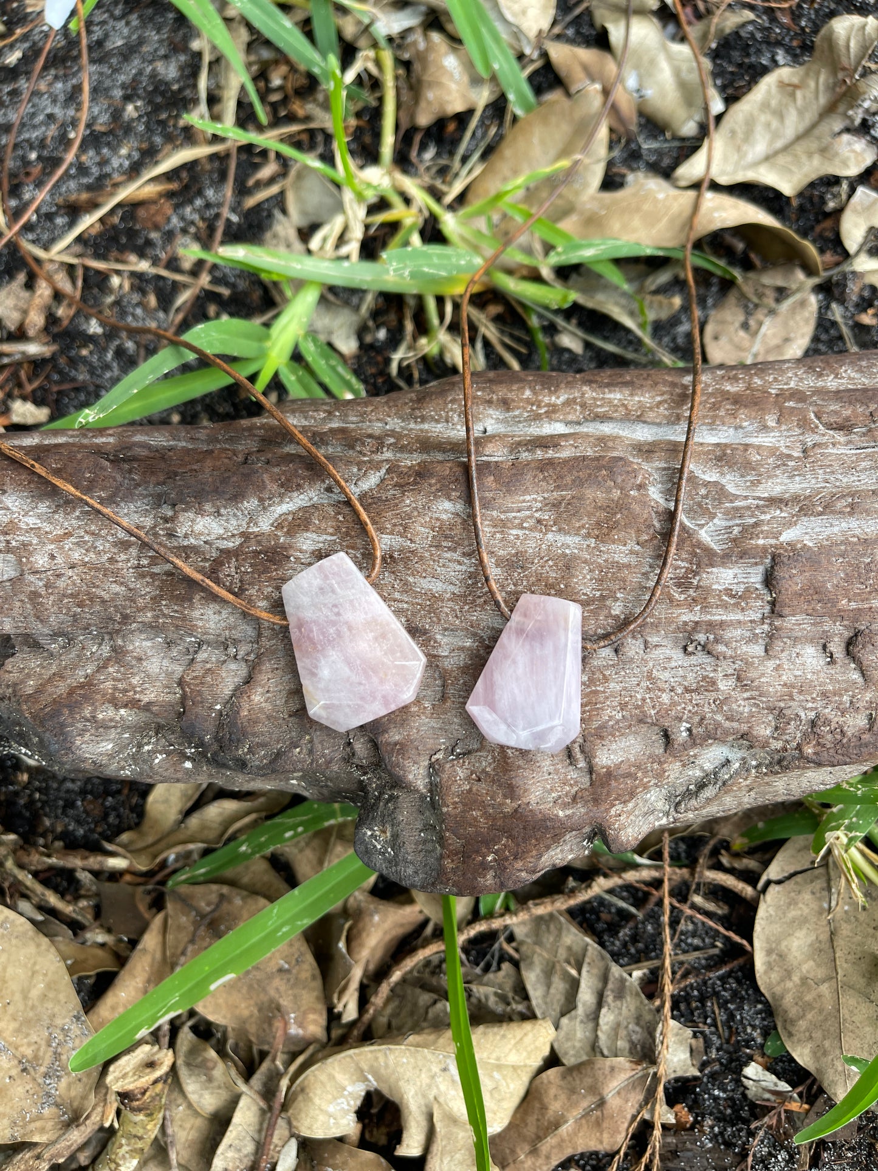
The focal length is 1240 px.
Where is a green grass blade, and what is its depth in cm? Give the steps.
Position in the image: (225, 959)
Endpoints: (70, 1067), (363, 866)
Size in pixels = √((363 − 70)² + (1067 − 866)²) = 355 px
True size ≈ 7.6 cm
Distance from the camera = focal length × true size ÷ size in pixels = 1240 × 7.6 ÷ 355 = 26.5 cm
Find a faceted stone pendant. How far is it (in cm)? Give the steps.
Position in the image: (349, 646)
Endpoints: (316, 564), (377, 717)
Size in pixels = √((377 − 316)² + (717 − 564)²) = 165 px
True size ≈ 3.1 cm
Distance from the camera = focal length × true size ÷ size in pixels = 1240 × 3.1 ÷ 165 = 23.3 cm
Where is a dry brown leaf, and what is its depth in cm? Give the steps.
Position in the image: (420, 1081)
Endpoints: (287, 1106), (547, 1053)
Size in pixels = √((547 − 287)² + (1106 − 1053)²) = 265 px
True size ≈ 5.8 cm
Distance from the camera = focal length × true size ÷ size in pixels = 1240 × 5.8 ÷ 265 = 27.1 cm
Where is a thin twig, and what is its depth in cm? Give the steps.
Position in the image: (524, 916)
Endpoints: (348, 1035), (720, 870)
Size in pixels = √((720 − 348)² + (1035 − 870)²) = 407 px
True size ≈ 9.6 cm
Distance from the camera = focal length × true size ÷ size in pixels = 1240 × 9.6 ÷ 407 = 29.2 cm
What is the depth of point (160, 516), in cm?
24.5
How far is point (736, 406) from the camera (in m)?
0.25
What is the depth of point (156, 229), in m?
0.32
